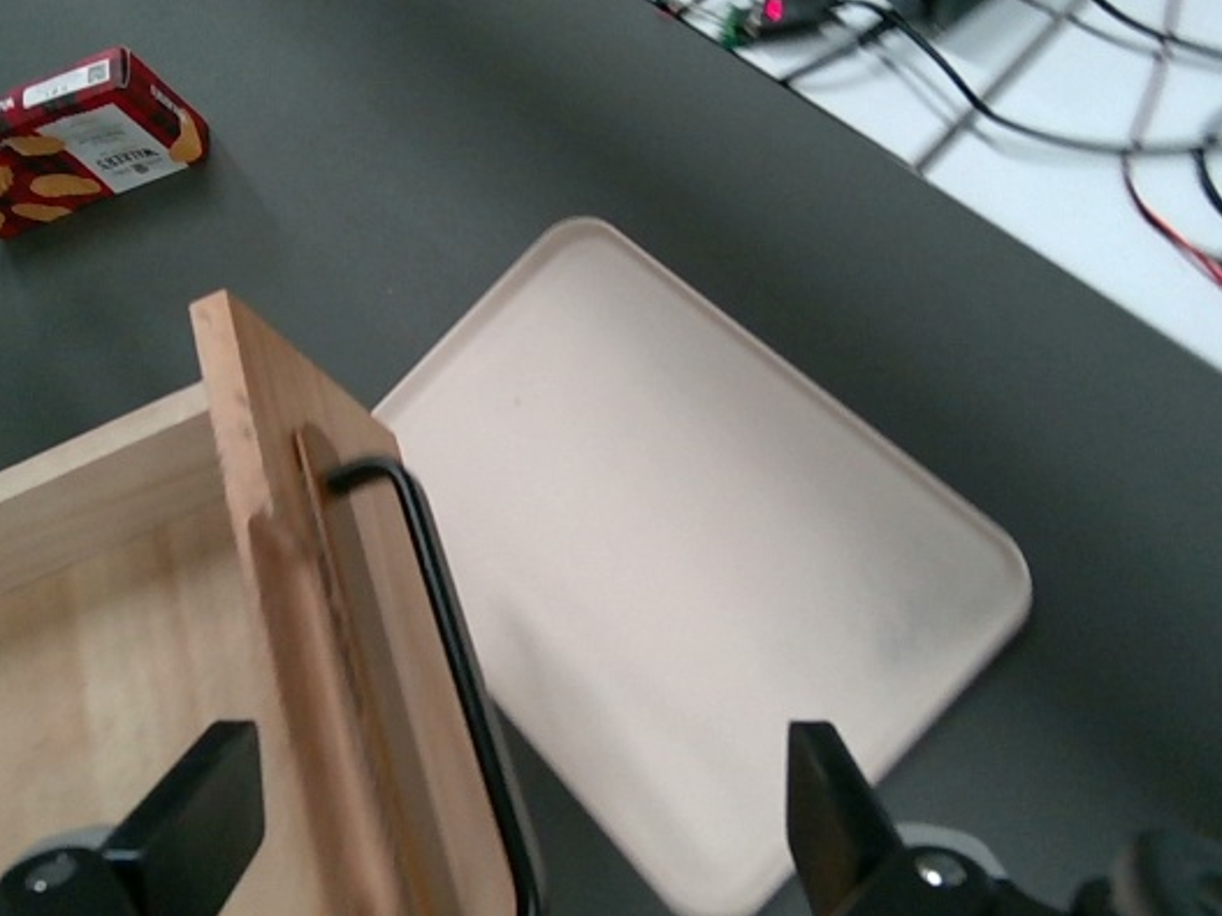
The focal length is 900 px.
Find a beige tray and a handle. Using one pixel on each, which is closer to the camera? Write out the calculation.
Beige tray: at (701, 562), depth ≈ 53.5 cm
Handle: at (525, 856), depth ≈ 24.4 cm
Comparison: 24.4 < 53.5
Answer: handle
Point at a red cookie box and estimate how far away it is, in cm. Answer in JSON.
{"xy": [77, 137], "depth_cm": 67.8}
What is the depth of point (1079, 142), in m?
0.546
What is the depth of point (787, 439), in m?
0.542
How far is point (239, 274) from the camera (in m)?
0.688
